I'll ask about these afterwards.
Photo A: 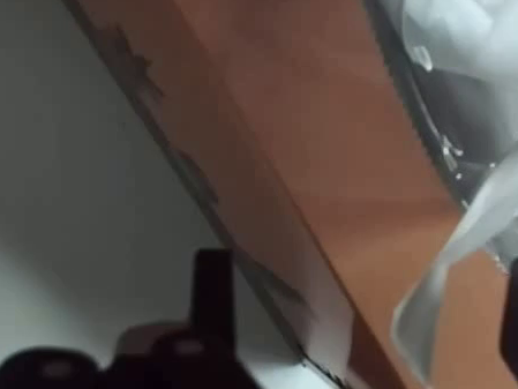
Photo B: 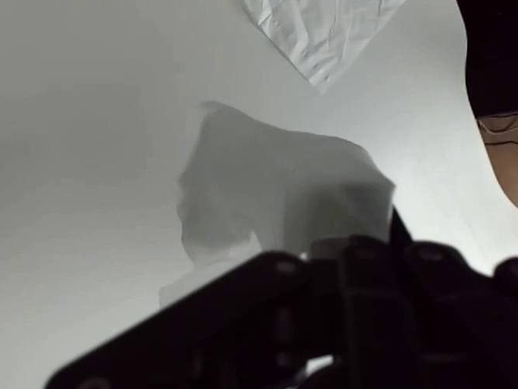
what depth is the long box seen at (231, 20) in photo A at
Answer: 19.9 centimeters
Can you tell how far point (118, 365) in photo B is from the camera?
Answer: 9.2 centimeters
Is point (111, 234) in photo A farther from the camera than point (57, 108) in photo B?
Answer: No
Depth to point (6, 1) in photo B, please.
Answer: 54.1 centimeters
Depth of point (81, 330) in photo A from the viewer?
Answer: 33.3 centimeters
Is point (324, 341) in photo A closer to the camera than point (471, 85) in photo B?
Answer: Yes
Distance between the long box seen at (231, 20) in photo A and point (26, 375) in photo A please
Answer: 11.1 centimeters
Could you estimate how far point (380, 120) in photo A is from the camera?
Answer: 21.9 centimeters
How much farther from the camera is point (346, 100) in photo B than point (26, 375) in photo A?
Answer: 52.3 centimeters
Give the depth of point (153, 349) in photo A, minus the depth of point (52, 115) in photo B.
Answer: -43.1 centimeters
